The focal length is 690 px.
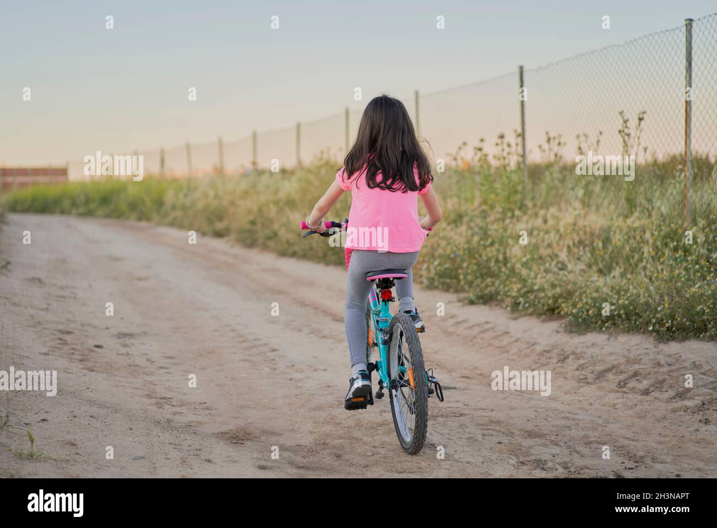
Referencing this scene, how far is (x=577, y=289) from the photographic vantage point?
7355 millimetres

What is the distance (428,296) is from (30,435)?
20.2 ft

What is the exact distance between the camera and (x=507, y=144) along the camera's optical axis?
12.0 meters

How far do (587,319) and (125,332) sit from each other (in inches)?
198

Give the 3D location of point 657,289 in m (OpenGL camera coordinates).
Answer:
(2.89, -0.25, -6.66)

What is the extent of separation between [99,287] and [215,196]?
11.2 m

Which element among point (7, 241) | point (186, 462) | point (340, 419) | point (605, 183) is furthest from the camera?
point (7, 241)

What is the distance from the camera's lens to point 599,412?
5160 mm

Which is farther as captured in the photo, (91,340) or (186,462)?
(91,340)

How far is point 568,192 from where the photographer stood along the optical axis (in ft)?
33.3

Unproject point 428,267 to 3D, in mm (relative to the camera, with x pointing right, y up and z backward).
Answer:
(1028, -49, -10172)

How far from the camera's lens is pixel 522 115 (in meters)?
12.0

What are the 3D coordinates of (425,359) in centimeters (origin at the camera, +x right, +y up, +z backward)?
(66, -93, -675)

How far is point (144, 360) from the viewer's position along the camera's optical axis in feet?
22.1

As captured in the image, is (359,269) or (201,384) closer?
(359,269)

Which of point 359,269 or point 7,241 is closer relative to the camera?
point 359,269

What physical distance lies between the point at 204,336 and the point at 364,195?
423 cm

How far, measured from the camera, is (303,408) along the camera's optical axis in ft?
17.4

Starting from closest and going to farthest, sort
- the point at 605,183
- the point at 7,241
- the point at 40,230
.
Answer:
the point at 605,183
the point at 7,241
the point at 40,230

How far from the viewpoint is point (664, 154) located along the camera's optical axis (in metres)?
9.03

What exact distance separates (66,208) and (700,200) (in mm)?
31370

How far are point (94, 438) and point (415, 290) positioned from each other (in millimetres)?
6077

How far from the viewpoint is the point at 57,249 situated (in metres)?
14.5
